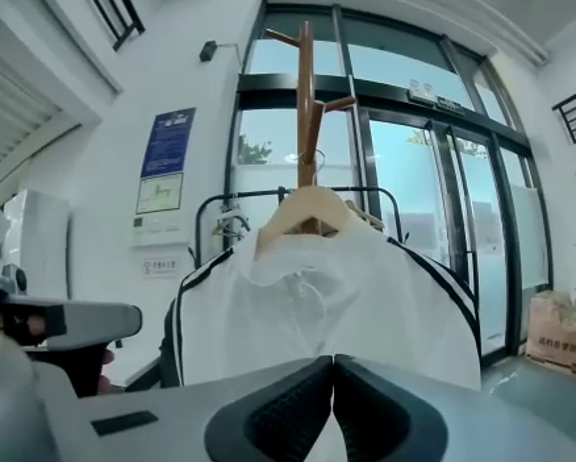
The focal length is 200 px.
Relative to the camera, the surface at (338, 83) sits at a depth of 4.8 ft.
The z-distance from the camera to the surface at (274, 199) is 4.5 ft.
The depth of the surface at (442, 194) is 4.5 ft.
From where the picture was taken, the surface at (253, 219) is about 4.4 ft away.
The straight-line distance between the surface at (384, 158) and the surface at (371, 161) is 0.5 ft.
The surface at (439, 191) is at a depth of 4.6 ft.
The surface at (371, 161) is at a depth of 4.6 ft.
